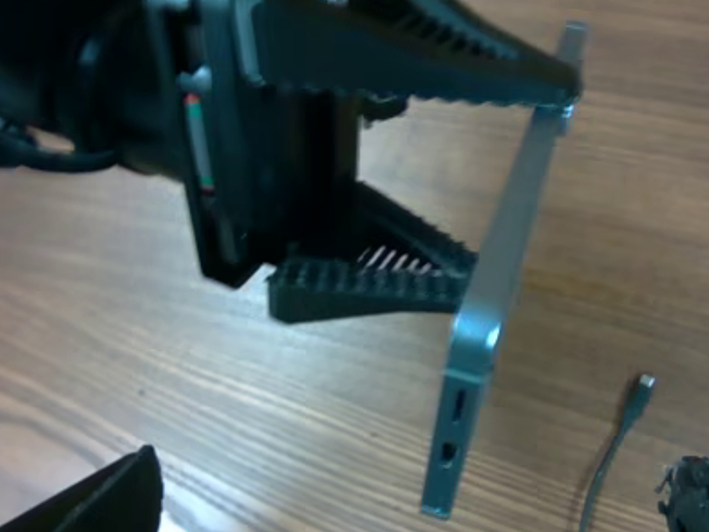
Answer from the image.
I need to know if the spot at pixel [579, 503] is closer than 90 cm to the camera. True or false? True.
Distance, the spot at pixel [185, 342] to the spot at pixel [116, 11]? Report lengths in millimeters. approx 339 mm
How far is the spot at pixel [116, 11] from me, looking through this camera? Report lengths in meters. Approximately 0.196 m.
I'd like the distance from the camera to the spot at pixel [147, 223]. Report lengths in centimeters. It's 53.2 cm away.
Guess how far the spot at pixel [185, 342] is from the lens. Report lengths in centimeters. The depth is 49.7 cm.
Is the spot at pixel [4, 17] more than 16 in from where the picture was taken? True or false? False.
